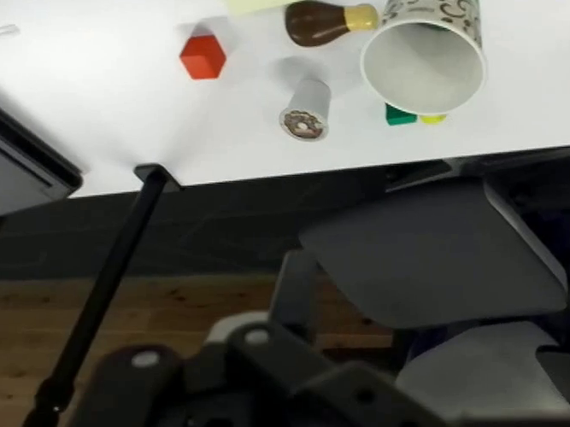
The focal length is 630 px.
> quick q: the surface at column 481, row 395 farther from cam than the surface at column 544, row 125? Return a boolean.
true
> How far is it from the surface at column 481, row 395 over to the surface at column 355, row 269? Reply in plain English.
My estimate is 36 centimeters.
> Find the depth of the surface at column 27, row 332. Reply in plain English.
I'd estimate 284 centimeters.
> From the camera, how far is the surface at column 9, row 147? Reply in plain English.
The camera is 82 centimeters from the surface at column 9, row 147.
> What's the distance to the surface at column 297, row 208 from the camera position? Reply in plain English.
Roughly 202 centimeters from the viewpoint.
